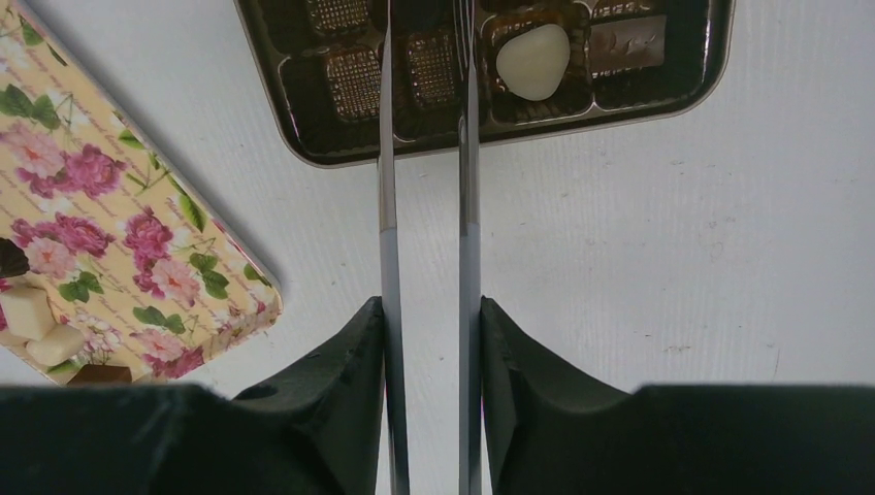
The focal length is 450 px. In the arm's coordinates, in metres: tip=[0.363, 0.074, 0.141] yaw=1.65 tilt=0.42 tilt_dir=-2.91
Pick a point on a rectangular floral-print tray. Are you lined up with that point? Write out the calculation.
Rectangular floral-print tray: at (143, 270)
Going straight down, the gripper lands at: (450, 187)
Gap right in the picture ≈ -0.205 m
Gap up in the picture ≈ -0.060 m
Picture right, in the arm's axes = (cos(yaw), sin(yaw)) = (cos(1.65), sin(1.65)) = (-0.079, 0.997)
Picture up, in the arm's axes = (-sin(yaw), cos(yaw)) = (-0.997, -0.079)
Move = gap right × picture right + gap up × picture up = -0.205 × (-0.079, 0.997) + (-0.060) × (-0.997, -0.079) = (0.076, -0.200) m
New position = tip + move = (0.363, 0.074) + (0.076, -0.200) = (0.439, -0.126) m
Length of the move = √(0.076² + (-0.200)²) = 0.214 m
Lined up (within 0.02 m)? 0.214 ≥ 0.02, so no
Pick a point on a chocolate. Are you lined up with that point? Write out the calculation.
Chocolate: at (627, 41)
Going straight down, the gripper lands at: (450, 187)
Gap right in the picture ≈ 0.079 m
Gap up in the picture ≈ 0.078 m
Picture right, in the arm's axes = (cos(yaw), sin(yaw)) = (cos(1.65), sin(1.65)) = (-0.079, 0.997)
Picture up, in the arm's axes = (-sin(yaw), cos(yaw)) = (-0.997, -0.079)
Move = gap right × picture right + gap up × picture up = 0.079 × (-0.079, 0.997) + 0.078 × (-0.997, -0.079) = (-0.084, 0.073) m
New position = tip + move = (0.363, 0.074) + (-0.084, 0.073) = (0.279, 0.147) m
Length of the move = √((-0.084)² + 0.073²) = 0.111 m
Lined up (within 0.02 m)? 0.111 ≥ 0.02, so no
